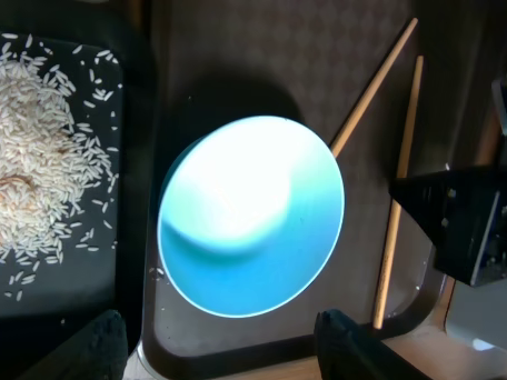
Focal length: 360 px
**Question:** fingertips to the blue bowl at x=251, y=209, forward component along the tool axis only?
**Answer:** Looks like 0.154 m.

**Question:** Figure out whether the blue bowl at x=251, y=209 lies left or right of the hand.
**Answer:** Right, no doubt.

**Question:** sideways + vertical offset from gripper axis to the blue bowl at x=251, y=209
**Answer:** Shift 0.024 m to the right and 0.044 m down.

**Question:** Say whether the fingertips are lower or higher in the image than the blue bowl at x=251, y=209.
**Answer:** The fingertips are lower in the image.

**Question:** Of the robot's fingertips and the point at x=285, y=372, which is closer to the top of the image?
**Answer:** The robot's fingertips are nearer the top of the image than the point at x=285, y=372.

